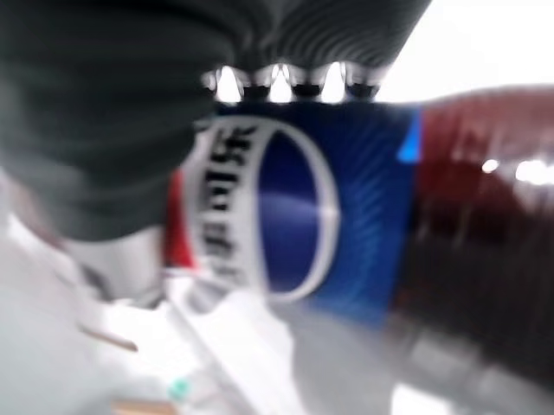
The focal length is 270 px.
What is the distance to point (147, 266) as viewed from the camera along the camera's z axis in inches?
3.79

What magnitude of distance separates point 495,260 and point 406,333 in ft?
0.119

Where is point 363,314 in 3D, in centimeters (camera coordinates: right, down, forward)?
(3.4, 3.1, 9.2)

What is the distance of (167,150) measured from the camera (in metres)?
0.061

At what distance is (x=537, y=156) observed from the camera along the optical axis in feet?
0.198

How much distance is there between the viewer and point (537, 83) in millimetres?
71

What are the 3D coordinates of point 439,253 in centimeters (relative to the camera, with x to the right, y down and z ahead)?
(4.6, 0.9, 7.2)

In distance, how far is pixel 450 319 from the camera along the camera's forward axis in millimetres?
77

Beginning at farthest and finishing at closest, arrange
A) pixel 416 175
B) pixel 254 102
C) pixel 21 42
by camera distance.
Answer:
pixel 254 102, pixel 416 175, pixel 21 42

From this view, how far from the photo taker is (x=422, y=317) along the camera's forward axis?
3.20 inches

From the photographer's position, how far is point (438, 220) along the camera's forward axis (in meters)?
0.071

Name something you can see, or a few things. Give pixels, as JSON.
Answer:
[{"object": "dark cola bottle", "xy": [347, 208]}]

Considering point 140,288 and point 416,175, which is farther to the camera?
point 140,288

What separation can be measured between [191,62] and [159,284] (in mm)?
89

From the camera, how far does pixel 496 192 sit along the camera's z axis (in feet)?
0.212

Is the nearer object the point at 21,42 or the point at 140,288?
the point at 21,42

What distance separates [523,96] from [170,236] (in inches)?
4.50
